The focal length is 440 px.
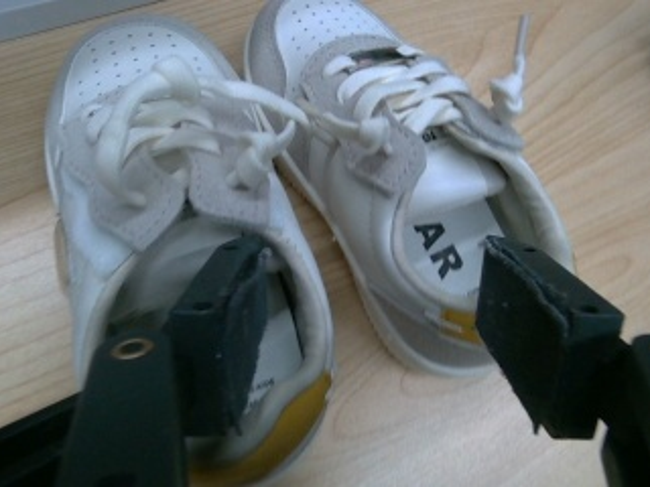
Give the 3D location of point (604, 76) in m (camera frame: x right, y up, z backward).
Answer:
(0.149, 0.089, -0.231)

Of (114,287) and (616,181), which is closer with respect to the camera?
(114,287)

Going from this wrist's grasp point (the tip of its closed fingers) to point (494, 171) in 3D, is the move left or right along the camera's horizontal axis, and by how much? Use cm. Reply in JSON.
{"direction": "right", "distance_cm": 4.0}

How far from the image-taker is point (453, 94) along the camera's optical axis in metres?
0.133

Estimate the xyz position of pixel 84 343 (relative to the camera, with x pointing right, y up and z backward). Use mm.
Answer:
(-45, -19, -83)

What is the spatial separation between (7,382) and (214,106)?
0.373 ft

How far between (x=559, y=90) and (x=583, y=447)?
0.168 metres

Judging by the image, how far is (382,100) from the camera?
130mm

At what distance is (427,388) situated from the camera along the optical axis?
0.165m

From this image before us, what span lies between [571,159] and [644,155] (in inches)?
1.72

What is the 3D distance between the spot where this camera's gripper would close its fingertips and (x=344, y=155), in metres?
0.037

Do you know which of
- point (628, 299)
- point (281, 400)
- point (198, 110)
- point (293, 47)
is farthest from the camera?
point (628, 299)

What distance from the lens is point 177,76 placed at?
4.30 inches

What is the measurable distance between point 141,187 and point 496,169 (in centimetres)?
10.0

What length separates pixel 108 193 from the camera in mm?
102

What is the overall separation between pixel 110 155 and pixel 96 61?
0.055 meters

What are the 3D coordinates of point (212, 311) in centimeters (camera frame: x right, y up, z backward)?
(-1.8, -1.1, -7.0)

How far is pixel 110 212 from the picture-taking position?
101 mm

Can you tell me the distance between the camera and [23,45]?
180mm

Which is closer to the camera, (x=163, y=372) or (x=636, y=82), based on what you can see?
(x=163, y=372)

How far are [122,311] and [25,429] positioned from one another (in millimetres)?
33

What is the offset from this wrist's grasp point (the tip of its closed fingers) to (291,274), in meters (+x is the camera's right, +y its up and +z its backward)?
(-0.019, 0.001, 0.016)

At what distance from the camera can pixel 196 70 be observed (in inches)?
5.71

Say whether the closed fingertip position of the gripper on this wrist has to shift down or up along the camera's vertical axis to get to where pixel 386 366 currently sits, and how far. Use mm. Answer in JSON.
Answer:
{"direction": "down", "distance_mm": 39}

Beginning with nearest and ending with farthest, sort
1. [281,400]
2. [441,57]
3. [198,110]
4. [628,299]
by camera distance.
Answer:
[281,400], [198,110], [628,299], [441,57]

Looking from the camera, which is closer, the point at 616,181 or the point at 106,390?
the point at 106,390

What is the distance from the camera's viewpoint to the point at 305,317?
0.104 metres
